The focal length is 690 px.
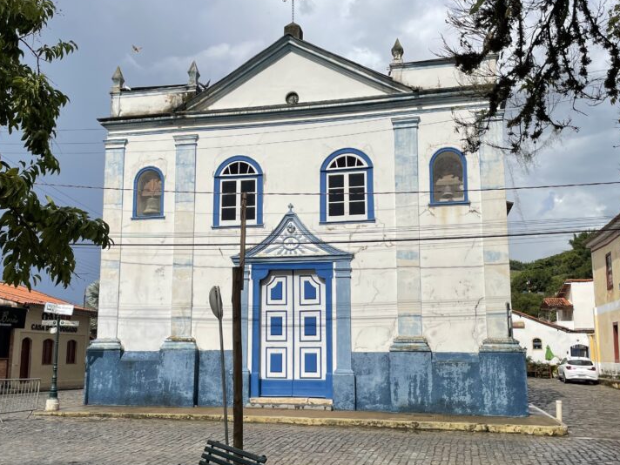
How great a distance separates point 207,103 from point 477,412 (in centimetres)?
1048

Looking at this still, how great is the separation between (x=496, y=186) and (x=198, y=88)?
851cm

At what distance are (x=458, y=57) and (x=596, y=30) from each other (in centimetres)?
131

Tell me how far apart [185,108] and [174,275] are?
4.61 m

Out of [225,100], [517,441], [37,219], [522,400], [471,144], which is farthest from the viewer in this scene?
[225,100]

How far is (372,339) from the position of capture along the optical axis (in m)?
16.7

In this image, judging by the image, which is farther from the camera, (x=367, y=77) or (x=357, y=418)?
(x=367, y=77)

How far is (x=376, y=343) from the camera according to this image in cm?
1665

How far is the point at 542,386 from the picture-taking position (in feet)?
98.5

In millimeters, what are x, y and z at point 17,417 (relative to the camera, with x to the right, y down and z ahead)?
(-6969, 4414, 16232)

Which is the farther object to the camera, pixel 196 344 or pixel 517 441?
pixel 196 344

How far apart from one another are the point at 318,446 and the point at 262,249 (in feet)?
22.2

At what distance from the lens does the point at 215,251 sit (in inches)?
702

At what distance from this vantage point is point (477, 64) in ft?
21.7

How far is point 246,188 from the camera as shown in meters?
18.1

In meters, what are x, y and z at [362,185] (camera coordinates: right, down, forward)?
(1.33, -1.18, 17.48)

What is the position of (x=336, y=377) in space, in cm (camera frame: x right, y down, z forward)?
(63, 348, 1660)

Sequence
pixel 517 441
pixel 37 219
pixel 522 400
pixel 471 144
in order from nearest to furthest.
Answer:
pixel 37 219
pixel 471 144
pixel 517 441
pixel 522 400

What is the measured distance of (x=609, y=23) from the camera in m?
7.70

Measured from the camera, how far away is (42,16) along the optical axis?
5.98 metres

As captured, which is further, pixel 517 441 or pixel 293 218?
pixel 293 218

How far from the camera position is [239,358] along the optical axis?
9.78m

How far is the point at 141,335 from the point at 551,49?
1377cm
